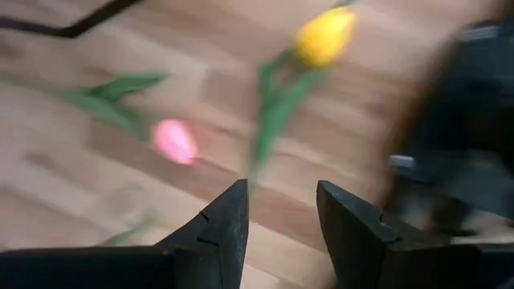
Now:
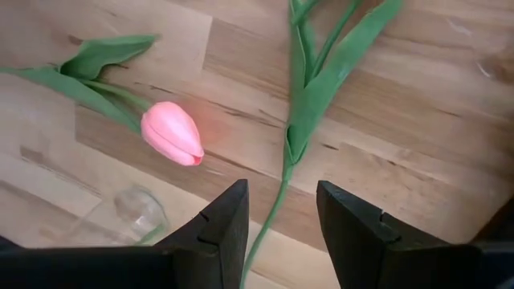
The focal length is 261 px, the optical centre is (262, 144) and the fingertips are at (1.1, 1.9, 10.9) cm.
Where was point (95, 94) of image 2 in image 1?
[116, 111]
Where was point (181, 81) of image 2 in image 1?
[182, 106]
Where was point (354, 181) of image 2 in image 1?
[296, 178]
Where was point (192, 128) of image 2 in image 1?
[189, 138]
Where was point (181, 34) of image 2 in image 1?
[185, 74]
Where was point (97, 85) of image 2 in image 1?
[117, 104]
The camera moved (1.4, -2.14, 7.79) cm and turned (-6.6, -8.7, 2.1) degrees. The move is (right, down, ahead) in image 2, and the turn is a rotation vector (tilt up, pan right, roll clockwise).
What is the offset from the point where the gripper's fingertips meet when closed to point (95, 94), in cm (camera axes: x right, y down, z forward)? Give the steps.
Match in image 1: (116, 111)
Lens distortion: small
Without the rotation = (116, 111) rotated by (6.6, 8.7, -2.1) degrees = (161, 88)
Shift in x = 161 - 95 = 66 px
Pixels from centre = 161 - 262 = -101 px
Depth = (focal length * move right - pixels from centre * move ahead) / shift = (261 * 1.4 - (-101) * 7.79) / 66 = (365.4 - (-786.79)) / 66 = 1152.19 / 66 = 17.5 cm
Right of the camera = (x - centre x) * depth / focal length = (95 - 262) * 17.5 / 261 = -11.2 cm
Down from the camera = (y - centre y) * depth / focal length = (94 - 144) * 17.5 / 261 = -3.4 cm
From the fingertips = (right, down, depth) - fingertips = (-11.2, -3.4, 17.5) - (1.1, 1.9, 10.9) = (-12.3, -5.3, 6.6) cm
Would closing now pinch that exact spot? no
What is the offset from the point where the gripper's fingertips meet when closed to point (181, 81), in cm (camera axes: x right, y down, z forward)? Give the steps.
Match in image 1: (182, 106)
Lens distortion: small
Without the rotation = (182, 106) rotated by (6.6, 8.7, -2.1) degrees = (221, 79)
Shift in x = 221 - 181 = 40 px
Pixels from centre = 221 - 262 = -41 px
Depth = (focal length * move right - pixels from centre * move ahead) / shift = (261 * 1.4 - (-41) * 7.79) / 40 = (365.4 - (-319.39)) / 40 = 684.79 / 40 = 17.1 cm
Right of the camera = (x - centre x) * depth / focal length = (181 - 262) * 17.1 / 261 = -5.3 cm
Down from the camera = (y - centre y) * depth / focal length = (81 - 144) * 17.1 / 261 = -4.1 cm
From the fingertips = (right, down, depth) - fingertips = (-5.3, -4.1, 17.1) - (1.1, 1.9, 10.9) = (-6.4, -6.0, 6.2) cm
Would closing now pinch that exact spot? no
